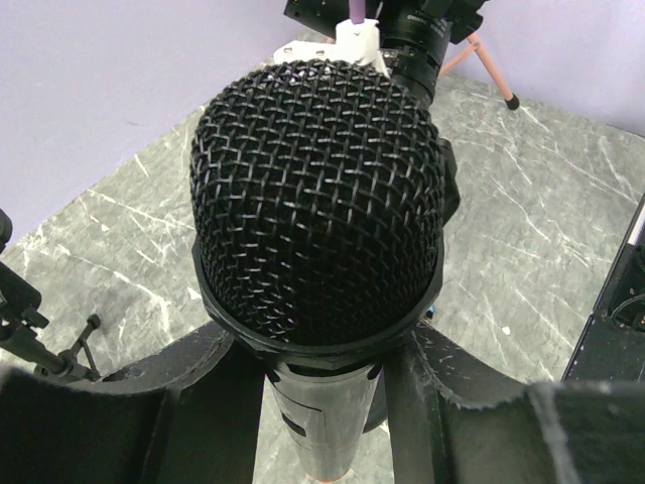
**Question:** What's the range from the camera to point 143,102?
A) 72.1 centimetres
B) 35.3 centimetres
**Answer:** A) 72.1 centimetres

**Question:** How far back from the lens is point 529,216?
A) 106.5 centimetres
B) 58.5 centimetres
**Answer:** B) 58.5 centimetres

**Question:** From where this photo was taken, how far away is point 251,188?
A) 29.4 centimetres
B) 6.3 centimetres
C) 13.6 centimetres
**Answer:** B) 6.3 centimetres

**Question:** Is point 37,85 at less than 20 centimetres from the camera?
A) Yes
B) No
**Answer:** B) No

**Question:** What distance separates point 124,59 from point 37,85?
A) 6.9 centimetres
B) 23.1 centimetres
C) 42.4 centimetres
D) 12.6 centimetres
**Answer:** D) 12.6 centimetres

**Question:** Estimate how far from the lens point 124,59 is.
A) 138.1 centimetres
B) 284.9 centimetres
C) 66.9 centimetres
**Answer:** C) 66.9 centimetres

